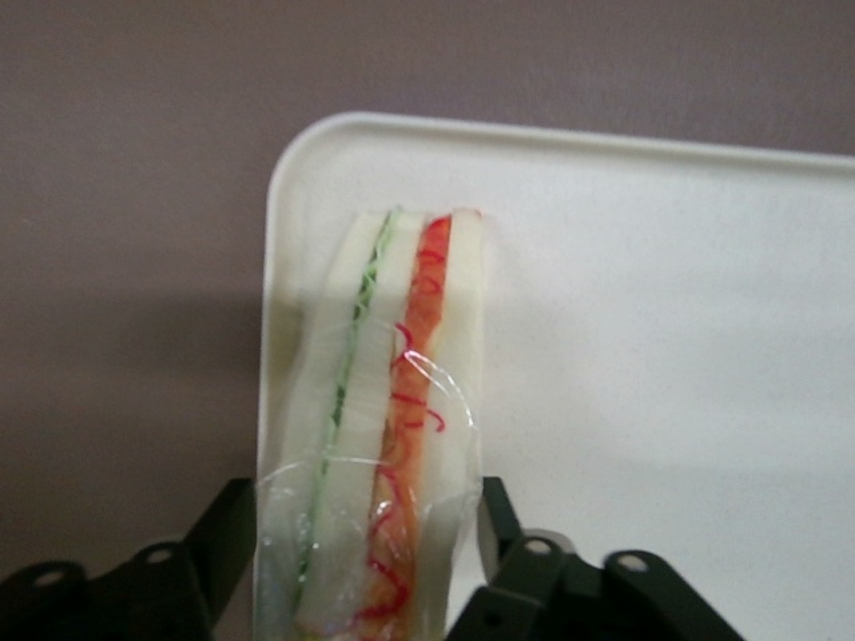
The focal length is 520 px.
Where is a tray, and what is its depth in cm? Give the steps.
Pixel: (669, 413)
Opposite edges: (550, 527), (587, 133)
Span in the image = √((587 − 550)² + (527 − 133)²) = 396 px
Physical span ≈ 15.6 cm
Distance = focal length × physical span / span in the image = 520 × 15.6 / 396 = 20.5 cm
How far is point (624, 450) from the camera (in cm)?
20.8
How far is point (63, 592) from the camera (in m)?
0.10
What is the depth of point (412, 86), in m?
0.19
